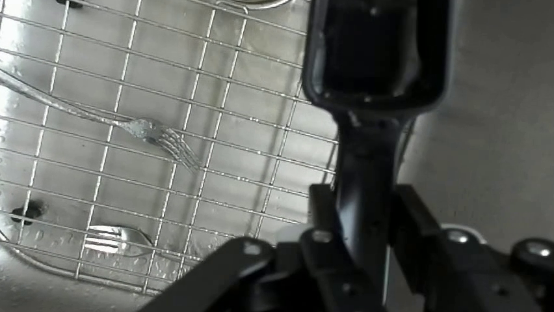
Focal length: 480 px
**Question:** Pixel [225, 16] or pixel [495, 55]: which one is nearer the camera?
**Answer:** pixel [495, 55]

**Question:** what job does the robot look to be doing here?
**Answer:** Handling utensils at a sink

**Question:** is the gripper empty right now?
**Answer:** No, it's holding something black

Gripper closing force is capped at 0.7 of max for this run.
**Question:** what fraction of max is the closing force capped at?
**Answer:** 0.7 of max

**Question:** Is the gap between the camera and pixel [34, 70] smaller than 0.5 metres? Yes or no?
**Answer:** yes

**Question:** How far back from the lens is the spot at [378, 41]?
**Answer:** 0.157 metres

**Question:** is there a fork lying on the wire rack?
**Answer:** Yes, there is

